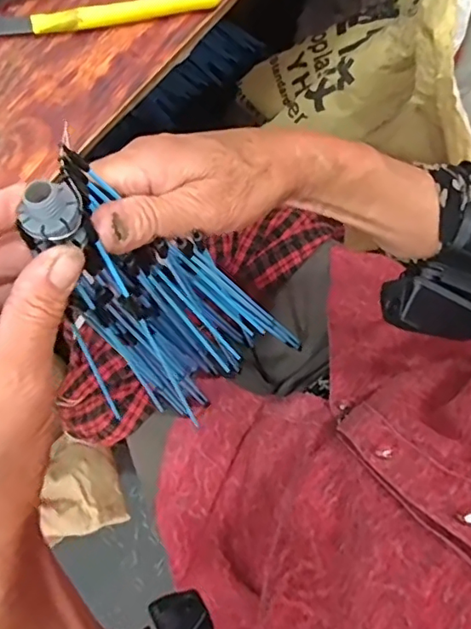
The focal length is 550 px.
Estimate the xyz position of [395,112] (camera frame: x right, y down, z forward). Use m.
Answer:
(0.212, -0.268, 0.715)

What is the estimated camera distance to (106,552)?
3.595ft

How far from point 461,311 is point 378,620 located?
18.3cm

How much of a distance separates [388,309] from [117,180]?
0.599 ft

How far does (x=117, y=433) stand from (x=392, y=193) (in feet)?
1.207

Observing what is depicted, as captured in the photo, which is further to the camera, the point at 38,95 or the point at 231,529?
the point at 231,529

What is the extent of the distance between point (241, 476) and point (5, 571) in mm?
307

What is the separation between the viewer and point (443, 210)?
32.4 centimetres

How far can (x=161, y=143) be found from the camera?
26.2 cm

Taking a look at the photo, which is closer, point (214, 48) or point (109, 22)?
point (109, 22)

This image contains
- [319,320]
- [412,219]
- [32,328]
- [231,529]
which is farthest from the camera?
[319,320]

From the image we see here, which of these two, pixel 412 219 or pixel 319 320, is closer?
pixel 412 219

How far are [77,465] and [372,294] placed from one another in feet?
1.688

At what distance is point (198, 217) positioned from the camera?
0.861ft

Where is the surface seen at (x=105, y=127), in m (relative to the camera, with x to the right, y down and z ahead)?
(-0.092, -0.132, 0.373)

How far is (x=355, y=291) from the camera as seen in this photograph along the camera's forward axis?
0.546 m

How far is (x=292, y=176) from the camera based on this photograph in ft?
0.937

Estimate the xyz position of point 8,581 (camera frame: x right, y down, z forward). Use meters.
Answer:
(-0.083, 0.095, 0.212)

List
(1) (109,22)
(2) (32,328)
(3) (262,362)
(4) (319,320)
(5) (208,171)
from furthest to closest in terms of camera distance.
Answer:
(3) (262,362)
(4) (319,320)
(1) (109,22)
(5) (208,171)
(2) (32,328)

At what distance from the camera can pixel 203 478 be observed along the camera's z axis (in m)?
0.528

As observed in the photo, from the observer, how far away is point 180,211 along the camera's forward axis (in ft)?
0.855

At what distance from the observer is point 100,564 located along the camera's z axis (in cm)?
108.7

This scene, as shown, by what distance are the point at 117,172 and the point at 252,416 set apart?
1.117ft
